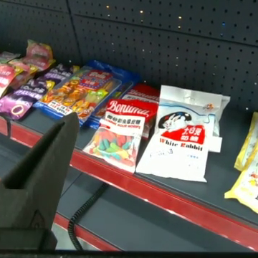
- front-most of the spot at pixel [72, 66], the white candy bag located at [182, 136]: the white candy bag located at [182, 136]
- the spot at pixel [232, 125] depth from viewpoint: 0.547 m
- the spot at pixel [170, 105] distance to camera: 0.538 m
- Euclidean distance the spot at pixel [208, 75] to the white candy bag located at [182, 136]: 0.188 m
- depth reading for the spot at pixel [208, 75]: 0.564 m
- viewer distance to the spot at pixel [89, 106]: 0.593 m
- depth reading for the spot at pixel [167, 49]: 0.577 m
